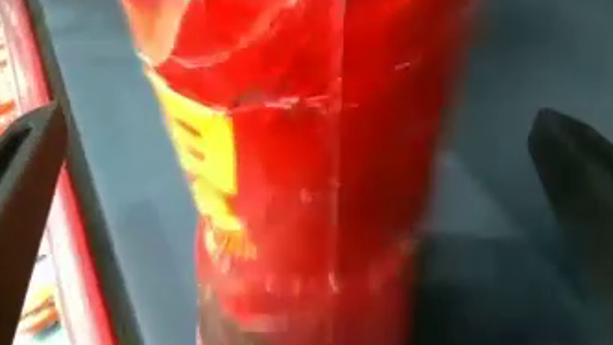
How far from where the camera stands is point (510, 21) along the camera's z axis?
0.341 meters

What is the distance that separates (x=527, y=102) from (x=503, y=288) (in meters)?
0.105

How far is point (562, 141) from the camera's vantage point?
0.370 ft

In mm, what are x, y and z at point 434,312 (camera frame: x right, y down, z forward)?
(46, 51, 231)

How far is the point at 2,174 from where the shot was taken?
96 mm

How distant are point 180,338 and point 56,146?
12.3 cm

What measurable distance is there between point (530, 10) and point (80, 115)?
25.0cm

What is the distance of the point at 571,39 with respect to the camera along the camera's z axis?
0.330 m

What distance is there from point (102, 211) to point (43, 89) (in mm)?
93

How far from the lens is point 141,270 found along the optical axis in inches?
9.16

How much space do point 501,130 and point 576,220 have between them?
18.8 centimetres

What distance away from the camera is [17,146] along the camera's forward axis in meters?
0.101

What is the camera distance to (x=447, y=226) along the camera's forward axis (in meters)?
0.256

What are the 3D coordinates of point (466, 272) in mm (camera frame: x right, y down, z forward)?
(60, 38, 243)

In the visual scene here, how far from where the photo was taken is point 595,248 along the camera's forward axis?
0.105 meters

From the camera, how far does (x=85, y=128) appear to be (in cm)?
27.9

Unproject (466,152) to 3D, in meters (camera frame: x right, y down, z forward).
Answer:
(0.071, -0.010, 0.282)

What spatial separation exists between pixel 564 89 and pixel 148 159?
0.663ft
